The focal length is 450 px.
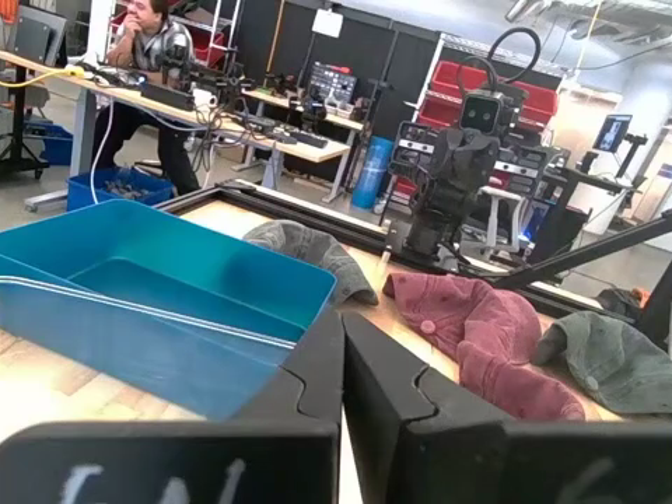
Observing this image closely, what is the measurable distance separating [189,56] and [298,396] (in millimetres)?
2963

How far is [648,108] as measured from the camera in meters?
4.281

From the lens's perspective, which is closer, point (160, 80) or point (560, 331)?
point (560, 331)

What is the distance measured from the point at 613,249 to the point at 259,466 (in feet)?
2.609

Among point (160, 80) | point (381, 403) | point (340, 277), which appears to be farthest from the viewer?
point (160, 80)

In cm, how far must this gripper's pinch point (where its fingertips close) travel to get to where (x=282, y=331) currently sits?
35.0

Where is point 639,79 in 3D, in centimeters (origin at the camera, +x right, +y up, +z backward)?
(269.4, 154.4, -425.2)

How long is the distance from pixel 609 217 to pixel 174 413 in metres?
4.176

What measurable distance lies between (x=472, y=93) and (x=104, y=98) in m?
2.563

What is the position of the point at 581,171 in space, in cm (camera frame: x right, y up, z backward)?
(186.7, 61.4, -360.7)

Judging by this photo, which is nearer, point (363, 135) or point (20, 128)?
point (20, 128)

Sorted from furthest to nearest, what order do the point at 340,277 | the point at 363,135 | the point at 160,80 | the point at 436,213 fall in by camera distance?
the point at 363,135
the point at 160,80
the point at 436,213
the point at 340,277

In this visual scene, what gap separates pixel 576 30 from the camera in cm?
428.5

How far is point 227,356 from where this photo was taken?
0.951 ft

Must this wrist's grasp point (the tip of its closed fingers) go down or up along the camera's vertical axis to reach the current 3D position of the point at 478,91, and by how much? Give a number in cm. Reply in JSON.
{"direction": "up", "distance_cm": 22.7}

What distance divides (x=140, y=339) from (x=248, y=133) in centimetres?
183.2

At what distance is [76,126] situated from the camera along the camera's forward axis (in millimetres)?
2554

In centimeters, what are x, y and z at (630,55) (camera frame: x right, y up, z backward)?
(261.5, 175.4, -424.1)

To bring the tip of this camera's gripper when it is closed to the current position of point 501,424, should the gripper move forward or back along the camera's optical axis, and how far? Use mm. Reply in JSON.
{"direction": "back", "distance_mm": 73}

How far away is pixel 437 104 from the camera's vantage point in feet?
12.994

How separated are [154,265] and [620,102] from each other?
16.074 ft

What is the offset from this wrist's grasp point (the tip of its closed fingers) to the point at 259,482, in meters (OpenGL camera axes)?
(-0.007, 0.002, 0.075)

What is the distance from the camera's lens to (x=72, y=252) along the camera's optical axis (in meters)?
0.413

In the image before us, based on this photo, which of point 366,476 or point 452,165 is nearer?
point 366,476

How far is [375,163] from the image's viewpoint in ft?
13.561

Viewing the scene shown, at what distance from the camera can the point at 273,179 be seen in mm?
2308

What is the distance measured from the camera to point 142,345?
0.300m
